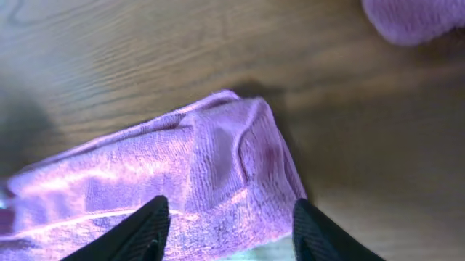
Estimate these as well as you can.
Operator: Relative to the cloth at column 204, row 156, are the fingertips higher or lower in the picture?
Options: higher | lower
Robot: lower
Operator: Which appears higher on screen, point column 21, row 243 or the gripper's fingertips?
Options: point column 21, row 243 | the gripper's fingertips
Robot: the gripper's fingertips
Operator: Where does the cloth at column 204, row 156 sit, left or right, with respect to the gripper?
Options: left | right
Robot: left
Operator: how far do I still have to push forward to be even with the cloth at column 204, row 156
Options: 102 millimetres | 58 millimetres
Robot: 58 millimetres
